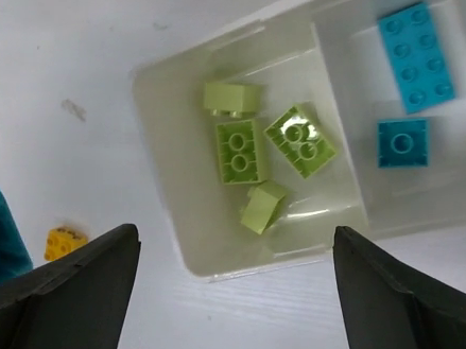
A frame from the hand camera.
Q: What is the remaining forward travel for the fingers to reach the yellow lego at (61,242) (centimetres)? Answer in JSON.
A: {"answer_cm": 12.7}
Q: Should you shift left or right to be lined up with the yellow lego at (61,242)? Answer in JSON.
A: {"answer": "left"}
